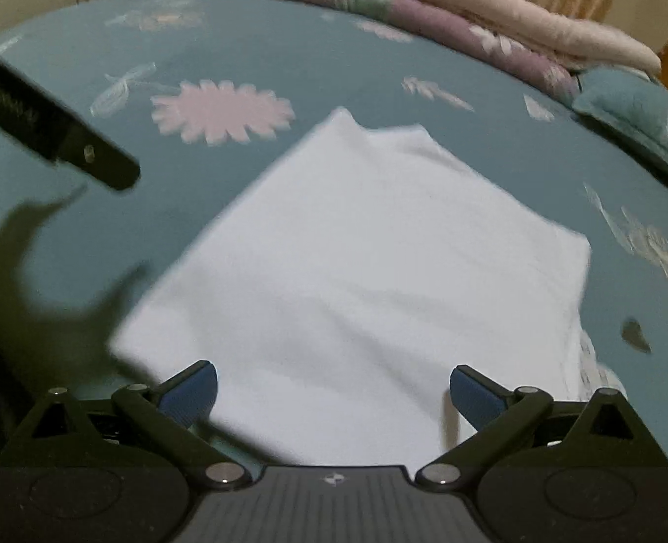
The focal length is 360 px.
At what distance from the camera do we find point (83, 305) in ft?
0.54

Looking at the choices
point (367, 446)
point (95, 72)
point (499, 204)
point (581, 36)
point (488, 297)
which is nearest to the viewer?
point (367, 446)

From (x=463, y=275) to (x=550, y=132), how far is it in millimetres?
490

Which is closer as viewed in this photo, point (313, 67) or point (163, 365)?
point (163, 365)

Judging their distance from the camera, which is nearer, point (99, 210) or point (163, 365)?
point (163, 365)

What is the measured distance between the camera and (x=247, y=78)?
0.39 metres

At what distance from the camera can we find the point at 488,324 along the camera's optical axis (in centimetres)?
19.2

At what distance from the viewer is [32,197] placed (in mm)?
205

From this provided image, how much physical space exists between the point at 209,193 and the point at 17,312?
14.9 cm

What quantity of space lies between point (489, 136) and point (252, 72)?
0.31 m

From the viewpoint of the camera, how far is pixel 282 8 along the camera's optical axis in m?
0.76

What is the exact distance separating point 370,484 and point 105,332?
16.0cm

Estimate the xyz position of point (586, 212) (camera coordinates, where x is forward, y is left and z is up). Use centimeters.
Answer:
(35.9, -29.8, 7.3)

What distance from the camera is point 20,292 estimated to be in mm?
158

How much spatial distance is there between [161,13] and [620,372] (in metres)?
0.98

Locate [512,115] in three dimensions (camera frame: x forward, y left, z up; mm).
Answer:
(517, -291, 258)

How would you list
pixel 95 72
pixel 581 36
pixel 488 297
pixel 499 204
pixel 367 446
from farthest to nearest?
1. pixel 581 36
2. pixel 95 72
3. pixel 499 204
4. pixel 488 297
5. pixel 367 446

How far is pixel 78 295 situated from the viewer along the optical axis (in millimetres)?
168

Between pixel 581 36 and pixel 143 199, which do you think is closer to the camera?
pixel 143 199

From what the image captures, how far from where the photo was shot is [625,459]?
0.05m

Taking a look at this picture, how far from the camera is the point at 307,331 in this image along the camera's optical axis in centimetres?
17.2

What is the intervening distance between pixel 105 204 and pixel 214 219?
81 mm

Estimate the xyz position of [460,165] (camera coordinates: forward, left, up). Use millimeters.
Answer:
(296, -108, 92)
